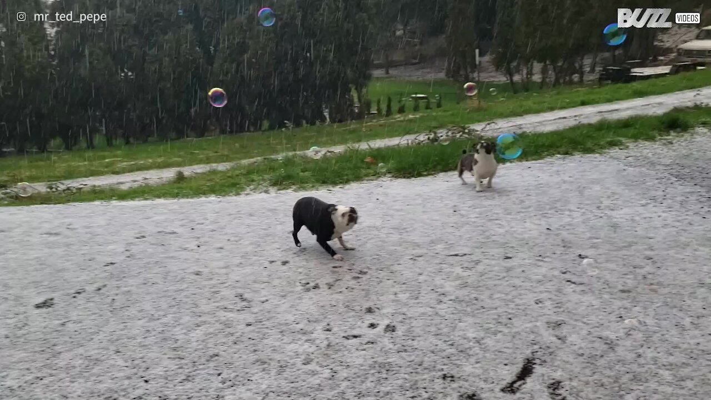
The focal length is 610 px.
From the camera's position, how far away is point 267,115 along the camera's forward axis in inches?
1489

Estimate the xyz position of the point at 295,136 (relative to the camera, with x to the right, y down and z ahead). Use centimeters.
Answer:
(-282, -297, 2847)

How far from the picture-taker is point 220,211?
24.1 feet

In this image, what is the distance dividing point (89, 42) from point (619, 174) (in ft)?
124

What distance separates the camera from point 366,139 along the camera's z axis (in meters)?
19.8

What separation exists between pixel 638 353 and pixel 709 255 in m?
1.94

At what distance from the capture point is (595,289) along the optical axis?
4.75 m

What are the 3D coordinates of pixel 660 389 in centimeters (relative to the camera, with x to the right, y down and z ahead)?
(176, 110, 352)

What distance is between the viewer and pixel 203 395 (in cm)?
359

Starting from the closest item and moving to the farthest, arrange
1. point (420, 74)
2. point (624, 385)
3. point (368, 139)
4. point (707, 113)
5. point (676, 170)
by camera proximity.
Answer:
point (624, 385) → point (676, 170) → point (707, 113) → point (368, 139) → point (420, 74)

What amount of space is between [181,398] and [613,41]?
19.5 m

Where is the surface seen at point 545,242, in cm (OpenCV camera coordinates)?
(179, 40, 572)

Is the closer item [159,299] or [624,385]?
[624,385]

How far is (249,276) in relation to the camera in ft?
17.0

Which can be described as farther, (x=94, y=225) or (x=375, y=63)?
(x=375, y=63)

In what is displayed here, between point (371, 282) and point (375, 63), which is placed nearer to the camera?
point (371, 282)

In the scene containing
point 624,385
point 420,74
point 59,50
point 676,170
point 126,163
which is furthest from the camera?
point 420,74

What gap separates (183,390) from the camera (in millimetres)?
3639

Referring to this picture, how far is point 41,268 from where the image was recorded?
5.42 meters

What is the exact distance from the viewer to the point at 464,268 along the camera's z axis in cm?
518

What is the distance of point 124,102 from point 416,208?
35.3 metres

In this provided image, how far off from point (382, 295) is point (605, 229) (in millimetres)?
2651

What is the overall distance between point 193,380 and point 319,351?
0.81m
